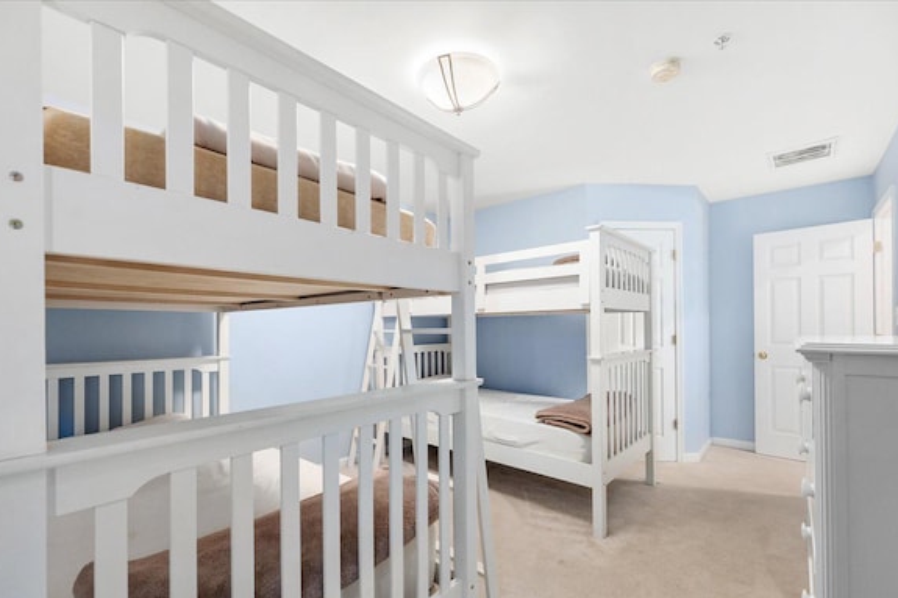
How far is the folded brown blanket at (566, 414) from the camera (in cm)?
239.5
